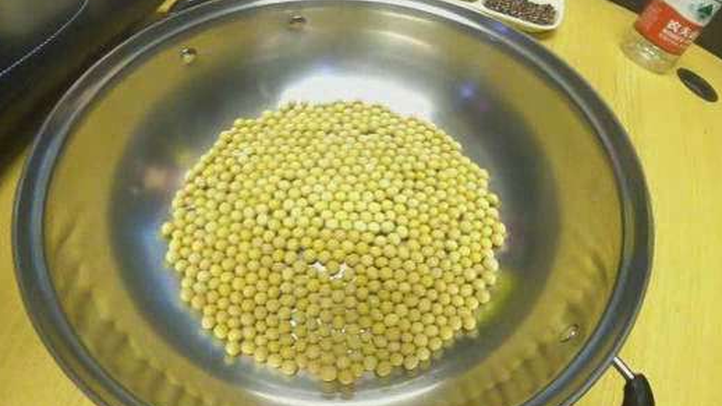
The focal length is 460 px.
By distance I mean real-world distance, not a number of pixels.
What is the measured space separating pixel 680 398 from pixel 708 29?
0.555 meters

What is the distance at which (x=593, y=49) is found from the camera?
1.294ft

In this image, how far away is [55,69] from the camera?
25.1 cm

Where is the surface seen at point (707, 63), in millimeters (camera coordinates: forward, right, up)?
(432, 439, 231)

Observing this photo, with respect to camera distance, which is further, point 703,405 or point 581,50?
point 581,50

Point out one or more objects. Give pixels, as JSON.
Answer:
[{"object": "pot", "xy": [332, 229]}]

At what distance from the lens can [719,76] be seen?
419mm

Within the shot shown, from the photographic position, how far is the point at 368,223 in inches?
8.08

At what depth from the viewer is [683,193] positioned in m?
0.284

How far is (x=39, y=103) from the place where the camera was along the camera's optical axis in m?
0.258

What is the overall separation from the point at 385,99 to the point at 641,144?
0.221m

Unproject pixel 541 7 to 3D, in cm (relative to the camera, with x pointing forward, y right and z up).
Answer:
(40.7, 18.2, 24.2)

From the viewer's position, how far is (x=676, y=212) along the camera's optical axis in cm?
27.1

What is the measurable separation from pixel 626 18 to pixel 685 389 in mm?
508

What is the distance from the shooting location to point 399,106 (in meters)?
0.244

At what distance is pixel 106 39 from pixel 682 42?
513 mm
